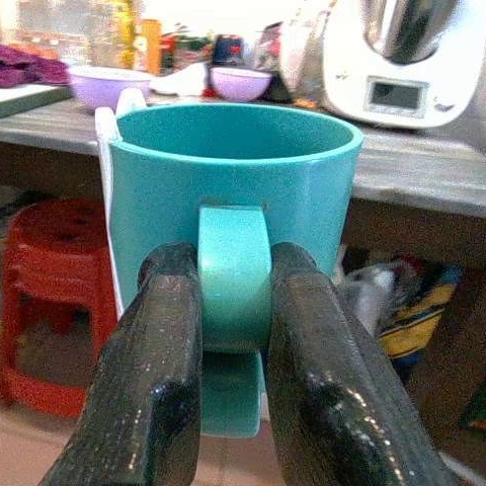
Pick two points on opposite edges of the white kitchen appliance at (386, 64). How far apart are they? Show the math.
Physical size: about 29.8 cm
Endpoints: (323, 64), (481, 64)
Size in the image = 481 - 323 = 158 px
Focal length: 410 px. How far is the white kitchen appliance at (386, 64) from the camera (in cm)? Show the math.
Depth = focal length * physical size / size in the image = 410 * 29.8 / 158 = 77.3 cm
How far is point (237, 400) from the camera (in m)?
0.091
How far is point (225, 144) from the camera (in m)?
0.170
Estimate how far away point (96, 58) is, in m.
1.016
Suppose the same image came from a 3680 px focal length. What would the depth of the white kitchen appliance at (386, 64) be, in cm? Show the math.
Depth = focal length * physical size / size in the image = 3680 * 29.8 / 158 = 694.1 cm
